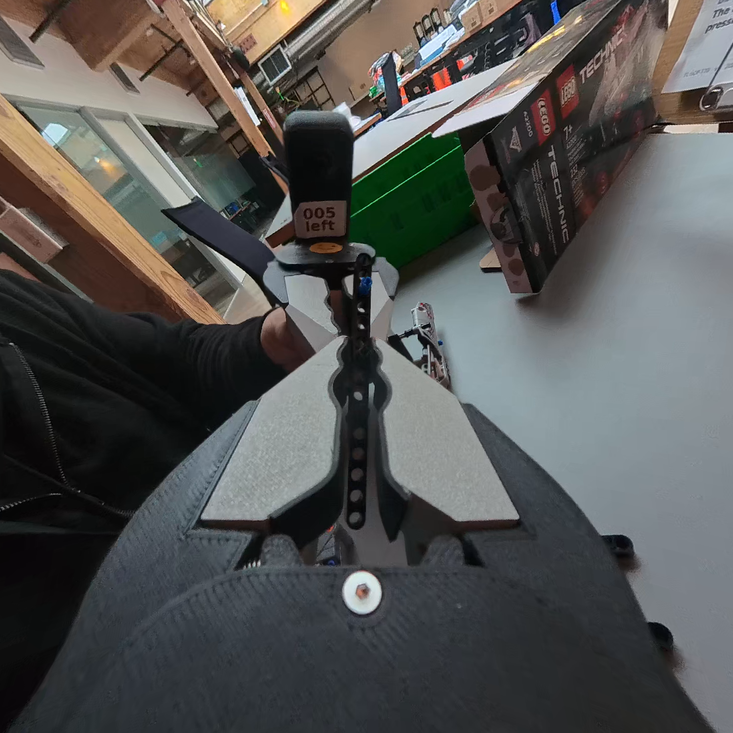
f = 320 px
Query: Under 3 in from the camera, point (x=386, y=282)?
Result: no
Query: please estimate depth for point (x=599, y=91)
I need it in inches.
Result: About 11.9 in.
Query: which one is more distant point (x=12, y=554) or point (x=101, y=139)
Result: It's point (x=101, y=139).
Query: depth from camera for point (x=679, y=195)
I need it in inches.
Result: I'd say 11.6 in.
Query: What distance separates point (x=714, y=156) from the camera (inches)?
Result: Around 12.1 in.
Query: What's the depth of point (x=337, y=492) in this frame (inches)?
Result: 3.0 in or so.
